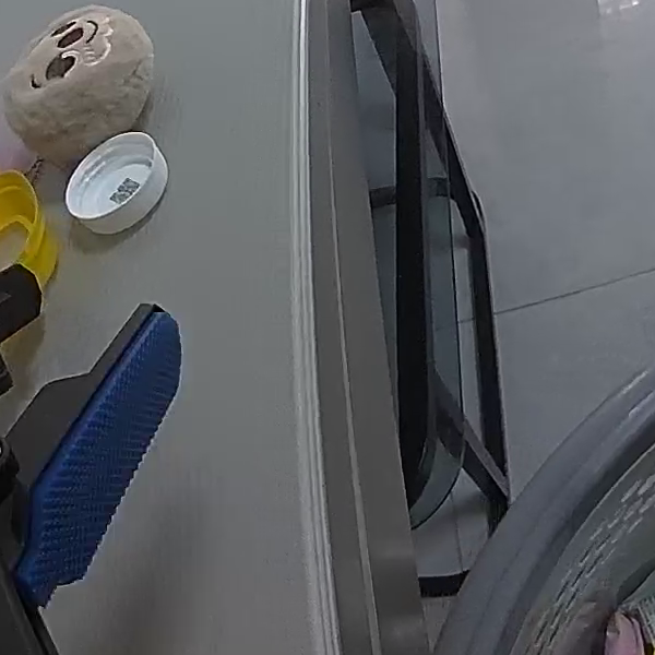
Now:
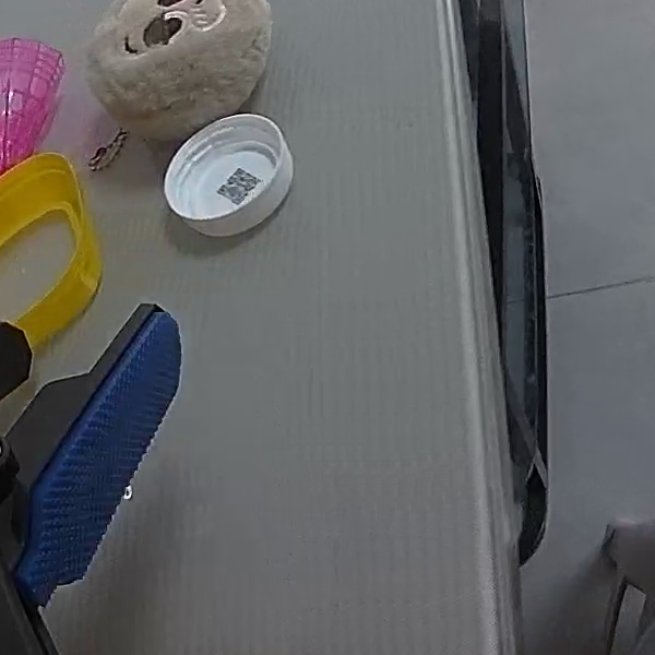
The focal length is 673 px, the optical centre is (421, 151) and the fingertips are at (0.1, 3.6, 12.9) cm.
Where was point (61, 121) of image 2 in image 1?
out of view
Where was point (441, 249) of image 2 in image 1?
[282, 226]
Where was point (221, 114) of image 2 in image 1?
[109, 134]
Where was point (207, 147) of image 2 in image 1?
[102, 163]
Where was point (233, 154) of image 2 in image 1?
[123, 167]
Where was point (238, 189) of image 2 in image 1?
[124, 194]
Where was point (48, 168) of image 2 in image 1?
[3, 187]
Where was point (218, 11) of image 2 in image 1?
[104, 48]
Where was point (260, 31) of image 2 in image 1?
[140, 62]
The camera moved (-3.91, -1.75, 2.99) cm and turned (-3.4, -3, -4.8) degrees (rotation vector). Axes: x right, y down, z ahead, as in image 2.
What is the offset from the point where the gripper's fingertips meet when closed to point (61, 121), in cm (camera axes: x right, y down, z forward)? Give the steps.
Same point in image 1: out of view, so can't triangulate
Depth by eye ≈ 26.2 cm
Right of the camera ≈ -15.6 cm
Down from the camera ≈ -1.3 cm
From the fingertips = (right, down, depth) − fingertips = (-15.6, -1.3, 26.2) − (0.1, 3.6, 12.9) = (-15.7, -4.9, 13.3) cm
Between the fingers? no
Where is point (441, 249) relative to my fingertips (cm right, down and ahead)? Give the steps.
Same point in image 1: (282, 226)
Lens distortion: small
With the camera's turn undone = (282, 226) rotated by (3.4, 3, 4.8) degrees = (315, 175)
Parallax in x = 315 − 441 = -126 px
Pixels from centre = 315 − 421 = -106 px
Depth = (focal length × move right − pixels from centre × move ahead) / parallax = (673 × (-3.91) − (-106) × 2.99) / (-126) = (-2631.43 − (-316.94)) / (-126) = -2314.49 / (-126) = 18.4 cm
Right of the camera = (x − centre x) × depth / focal length = (441 − 421) × 18.4 / 673 = 0.5 cm
Down from the camera = (y − centre y) × depth / focal length = (249 − 151) × 18.4 / 673 = 2.7 cm
From the fingertips = (right, down, depth) − fingertips = (0.5, 2.7, 18.4) − (0.1, 3.6, 12.9) = (0.4, -0.9, 5.5) cm
Between the fingers? no
